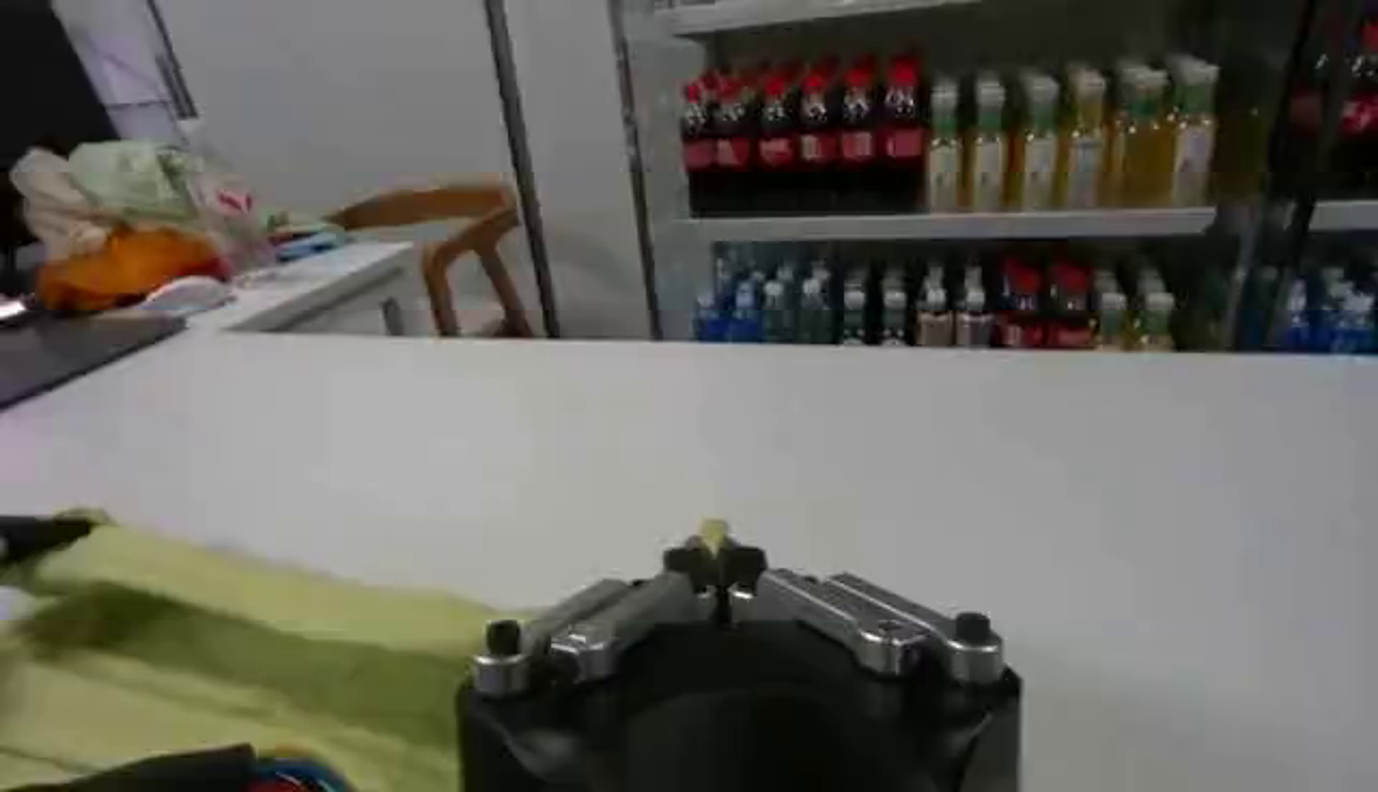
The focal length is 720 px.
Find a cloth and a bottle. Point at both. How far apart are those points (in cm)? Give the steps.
Cloth: at (184, 646), depth ≈ 36.4 cm
Bottle: at (944, 145), depth ≈ 118.2 cm
Offset in the image plane ≈ 88.0 cm
Depth offset = 118.2 − 36.4 = 81.8 cm
Straight-line distance = √(offset in the image plane² + depth offset²) = √(88.0² + 81.8²) = 120.1 cm
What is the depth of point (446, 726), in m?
0.31
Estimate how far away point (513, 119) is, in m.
1.99
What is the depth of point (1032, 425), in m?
0.47
